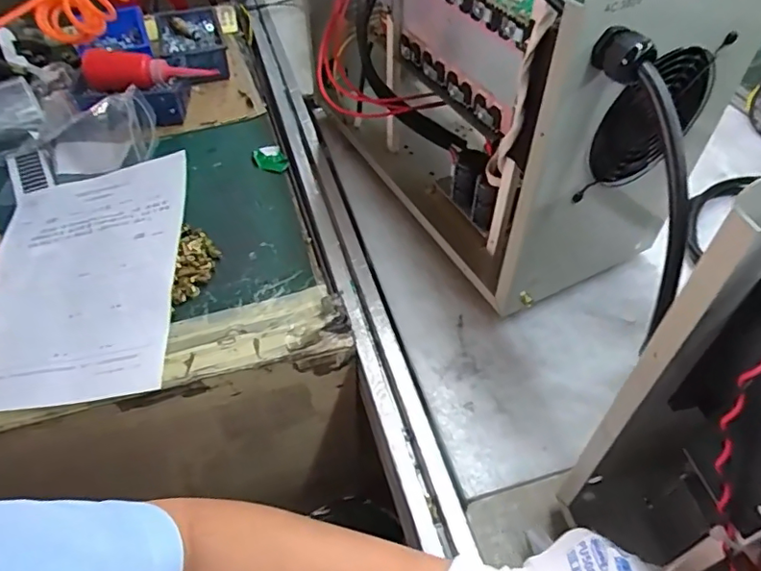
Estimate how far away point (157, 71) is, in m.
0.689
